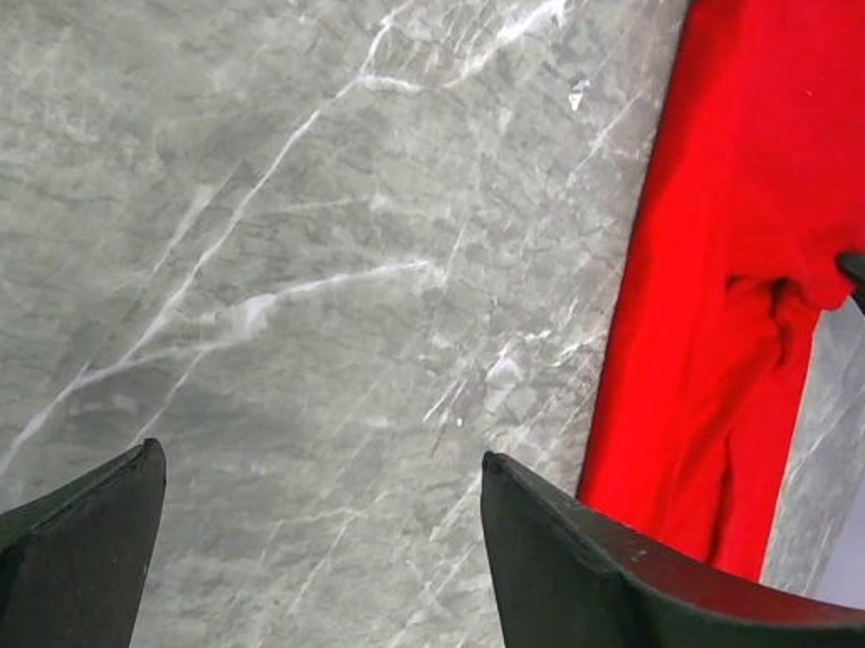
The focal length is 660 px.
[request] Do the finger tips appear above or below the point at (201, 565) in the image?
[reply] Above.
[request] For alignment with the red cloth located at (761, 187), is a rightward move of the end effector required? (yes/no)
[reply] Yes.
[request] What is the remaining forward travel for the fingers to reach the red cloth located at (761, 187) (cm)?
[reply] 26.4
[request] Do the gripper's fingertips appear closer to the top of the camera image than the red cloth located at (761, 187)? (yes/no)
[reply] No.
